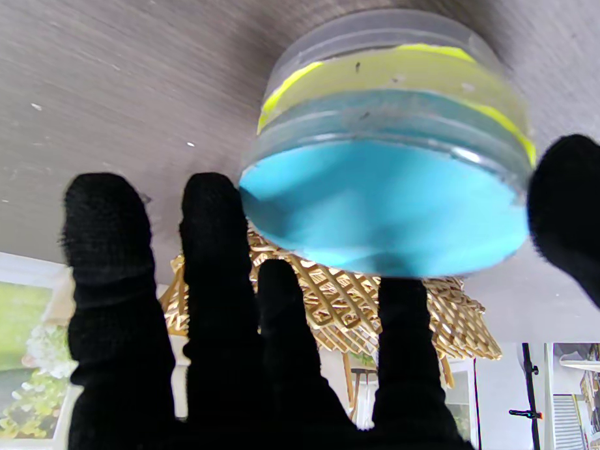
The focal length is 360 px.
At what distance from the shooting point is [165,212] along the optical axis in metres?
0.26

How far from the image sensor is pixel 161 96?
5.66 inches

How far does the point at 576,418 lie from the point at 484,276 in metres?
1.82

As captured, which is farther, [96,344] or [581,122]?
[581,122]

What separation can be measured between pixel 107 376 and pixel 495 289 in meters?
0.40

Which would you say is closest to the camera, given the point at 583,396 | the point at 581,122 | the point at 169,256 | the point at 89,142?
the point at 581,122

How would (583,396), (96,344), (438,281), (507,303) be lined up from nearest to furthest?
(96,344) → (438,281) → (507,303) → (583,396)

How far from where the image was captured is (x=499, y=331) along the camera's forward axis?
0.67 meters

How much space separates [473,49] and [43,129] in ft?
0.62

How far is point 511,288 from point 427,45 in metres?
0.37

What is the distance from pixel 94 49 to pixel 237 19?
0.06 metres

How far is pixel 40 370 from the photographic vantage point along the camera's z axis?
1.438ft

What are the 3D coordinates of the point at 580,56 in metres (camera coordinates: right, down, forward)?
(0.088, -0.053, 0.113)

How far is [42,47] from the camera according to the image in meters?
0.12

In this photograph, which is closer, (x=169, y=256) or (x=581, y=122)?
(x=581, y=122)

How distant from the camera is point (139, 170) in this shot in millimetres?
203

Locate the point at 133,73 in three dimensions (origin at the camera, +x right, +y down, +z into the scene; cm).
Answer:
(-6.3, -5.8, 13.3)

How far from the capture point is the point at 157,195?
0.23 m

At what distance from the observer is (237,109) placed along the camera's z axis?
0.486 feet

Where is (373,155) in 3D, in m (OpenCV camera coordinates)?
(0.017, -0.016, 0.083)

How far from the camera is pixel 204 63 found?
0.13 m

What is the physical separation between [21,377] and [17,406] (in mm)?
32

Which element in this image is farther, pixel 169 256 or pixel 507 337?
pixel 507 337
